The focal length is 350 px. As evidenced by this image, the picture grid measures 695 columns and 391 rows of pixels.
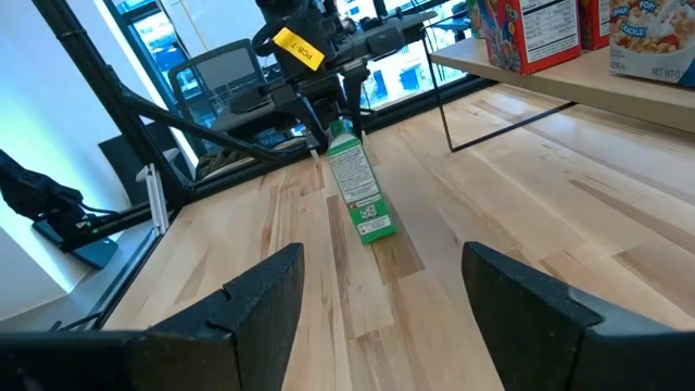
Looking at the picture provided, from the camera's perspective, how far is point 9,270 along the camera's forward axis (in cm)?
250.9

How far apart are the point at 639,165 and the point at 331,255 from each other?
0.337 metres

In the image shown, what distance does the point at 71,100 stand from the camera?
3118 millimetres

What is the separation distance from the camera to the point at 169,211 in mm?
746

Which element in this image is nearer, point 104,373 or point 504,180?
point 104,373

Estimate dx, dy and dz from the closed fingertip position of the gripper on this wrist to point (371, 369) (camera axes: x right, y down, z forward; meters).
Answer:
(0.003, 0.113, 0.155)

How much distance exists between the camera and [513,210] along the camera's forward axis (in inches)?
14.44

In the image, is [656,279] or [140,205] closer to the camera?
[656,279]

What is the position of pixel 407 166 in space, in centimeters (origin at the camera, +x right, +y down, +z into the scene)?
(8.2, -4.5, 54.4)

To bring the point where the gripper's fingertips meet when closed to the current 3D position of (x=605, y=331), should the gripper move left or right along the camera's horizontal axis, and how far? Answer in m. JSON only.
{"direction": "right", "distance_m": 0.029}

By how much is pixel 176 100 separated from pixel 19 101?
6.712ft

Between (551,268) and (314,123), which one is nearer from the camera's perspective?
(551,268)

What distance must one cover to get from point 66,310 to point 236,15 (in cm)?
276.4

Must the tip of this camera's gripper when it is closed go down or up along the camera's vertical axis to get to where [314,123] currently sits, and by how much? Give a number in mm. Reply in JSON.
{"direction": "up", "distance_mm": 93}

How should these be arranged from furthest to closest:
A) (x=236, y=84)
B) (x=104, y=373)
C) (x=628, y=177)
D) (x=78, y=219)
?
(x=236, y=84) > (x=78, y=219) > (x=628, y=177) > (x=104, y=373)

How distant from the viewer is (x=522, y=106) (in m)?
0.585

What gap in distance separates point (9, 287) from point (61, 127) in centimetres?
137.1

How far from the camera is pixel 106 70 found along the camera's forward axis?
2.097 feet

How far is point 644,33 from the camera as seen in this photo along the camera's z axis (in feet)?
0.567

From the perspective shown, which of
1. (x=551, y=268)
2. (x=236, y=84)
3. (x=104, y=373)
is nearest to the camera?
(x=104, y=373)

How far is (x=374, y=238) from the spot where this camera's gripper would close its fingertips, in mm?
292

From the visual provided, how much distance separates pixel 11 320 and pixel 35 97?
178.4cm

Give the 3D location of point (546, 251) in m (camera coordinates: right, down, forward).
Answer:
(0.166, 0.048, 0.303)

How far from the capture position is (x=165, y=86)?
351.9 cm

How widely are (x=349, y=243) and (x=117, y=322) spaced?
31.7 centimetres

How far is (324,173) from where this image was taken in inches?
25.07

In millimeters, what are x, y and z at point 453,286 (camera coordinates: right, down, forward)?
(86, 79, 307)
